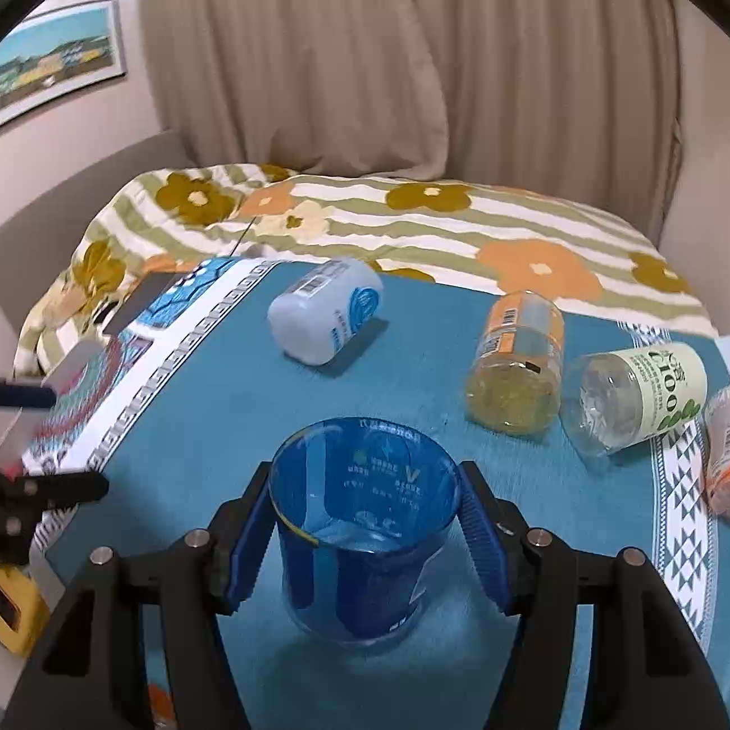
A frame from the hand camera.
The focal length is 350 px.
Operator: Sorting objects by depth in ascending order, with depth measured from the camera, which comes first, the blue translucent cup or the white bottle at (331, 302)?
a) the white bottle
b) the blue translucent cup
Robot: b
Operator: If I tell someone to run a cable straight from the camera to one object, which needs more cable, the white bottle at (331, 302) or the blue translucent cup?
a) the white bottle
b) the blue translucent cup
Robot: a
